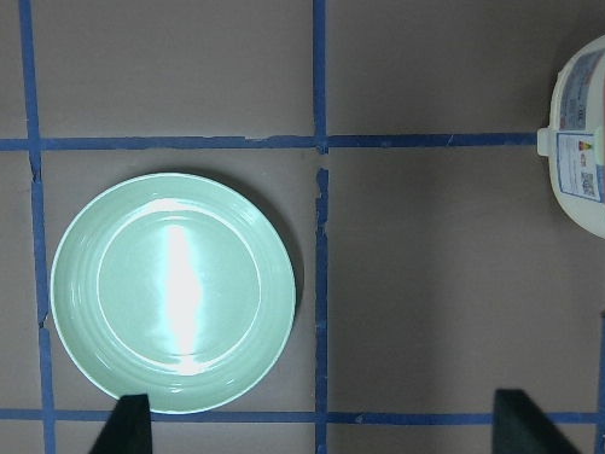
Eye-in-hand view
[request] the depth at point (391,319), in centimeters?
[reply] 48.9 centimetres from the camera.
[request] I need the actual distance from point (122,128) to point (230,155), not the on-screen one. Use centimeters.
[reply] They're about 9.3 centimetres apart.
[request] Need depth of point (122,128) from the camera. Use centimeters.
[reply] Roughly 45.9 centimetres from the viewpoint.
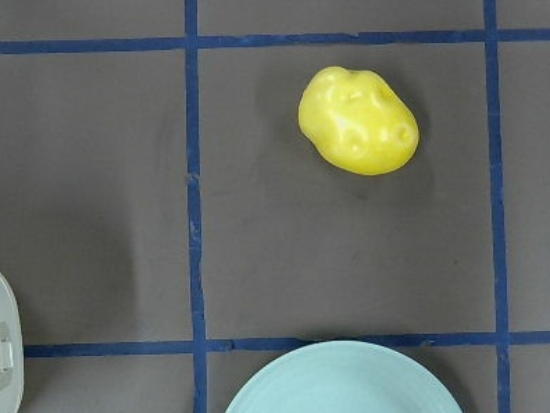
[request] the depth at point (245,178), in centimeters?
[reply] 50.3 centimetres from the camera.
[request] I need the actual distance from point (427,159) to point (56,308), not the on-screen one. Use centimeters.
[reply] They're about 31.2 centimetres apart.
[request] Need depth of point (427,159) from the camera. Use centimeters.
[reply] Roughly 51.6 centimetres from the viewpoint.
